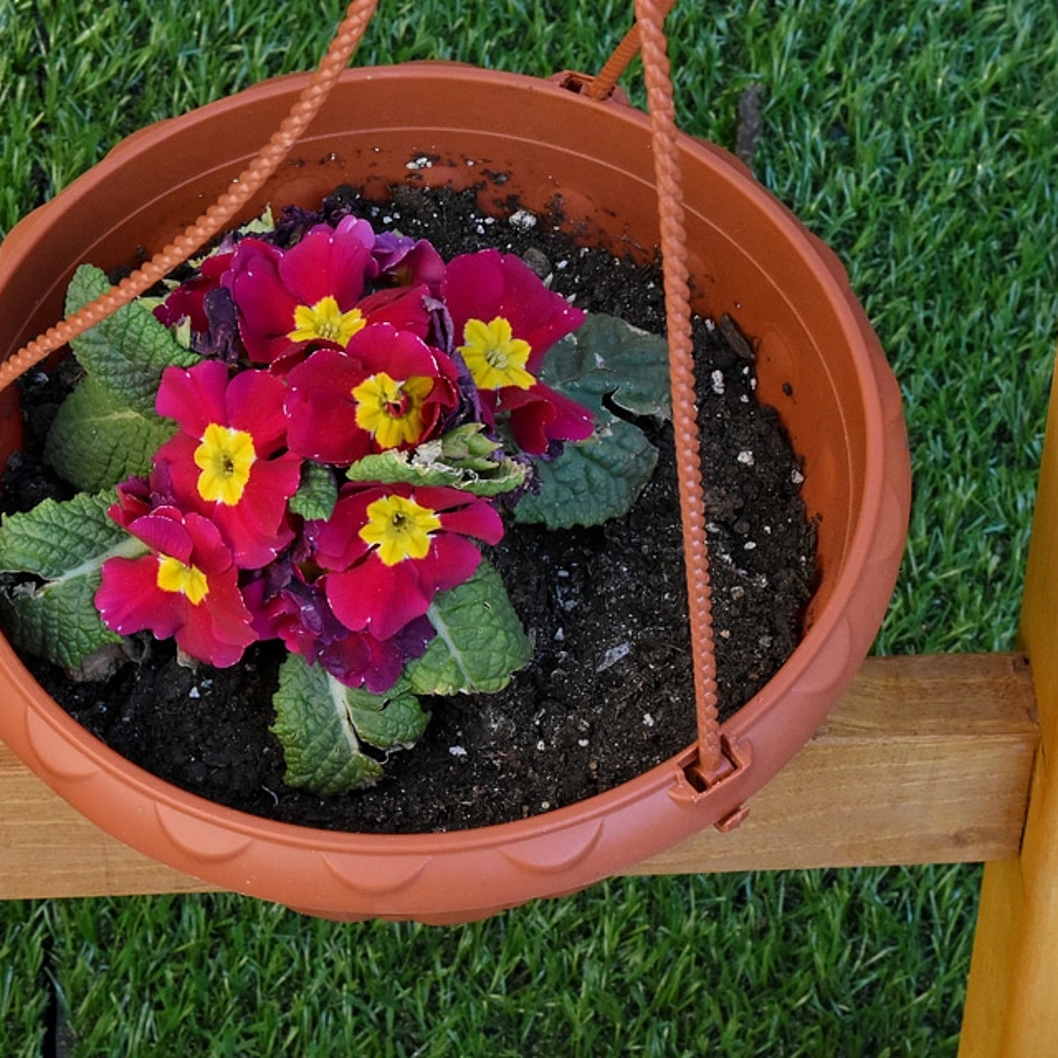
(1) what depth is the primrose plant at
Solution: 60.4 centimeters.
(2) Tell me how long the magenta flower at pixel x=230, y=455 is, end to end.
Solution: 5.4 centimeters.
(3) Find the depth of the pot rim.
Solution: 59.1 centimeters.
